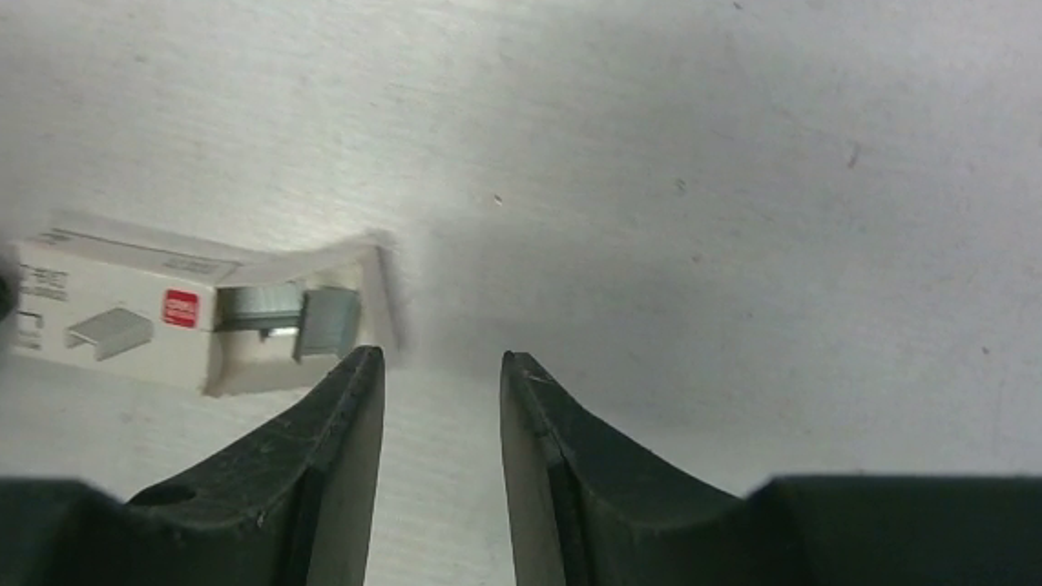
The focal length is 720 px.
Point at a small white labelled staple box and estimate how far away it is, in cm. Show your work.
Location: (205, 316)
Edge pixels: (19, 299), (390, 322)
Size in pixels = sqrt((390 - 19)^2 + (322 - 299)^2) = 372 px
Actual size: about 9.1 cm
Distance = focal length * actual size / size in pixels = 720 * 9.1 / 372 = 17.6 cm
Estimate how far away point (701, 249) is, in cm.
16.9
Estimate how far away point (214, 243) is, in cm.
18.4
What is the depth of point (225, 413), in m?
0.199
